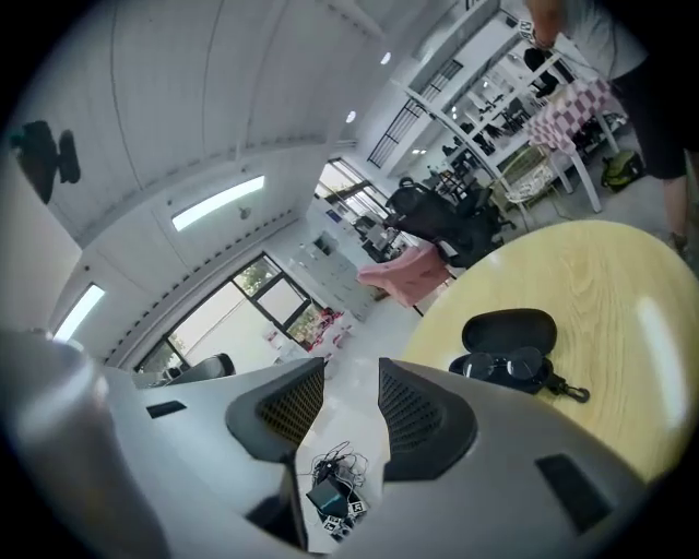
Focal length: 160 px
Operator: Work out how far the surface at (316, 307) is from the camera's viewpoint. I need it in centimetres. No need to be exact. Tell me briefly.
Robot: The range from the camera to the surface at (316, 307) is 348 cm.
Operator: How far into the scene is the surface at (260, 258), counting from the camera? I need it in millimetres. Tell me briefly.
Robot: The range from the camera to the surface at (260, 258) is 3297 mm.
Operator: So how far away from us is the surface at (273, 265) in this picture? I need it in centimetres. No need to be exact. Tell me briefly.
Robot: The z-distance from the camera to the surface at (273, 265) is 338 cm.
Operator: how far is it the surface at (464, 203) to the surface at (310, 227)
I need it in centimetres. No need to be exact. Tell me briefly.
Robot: Straight-line distance, the surface at (464, 203) to the surface at (310, 227): 325 cm.
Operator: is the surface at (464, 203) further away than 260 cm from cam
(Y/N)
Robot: N.
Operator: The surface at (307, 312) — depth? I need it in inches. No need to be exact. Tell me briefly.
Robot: Relative to the camera, the surface at (307, 312) sits at a depth of 132 in.
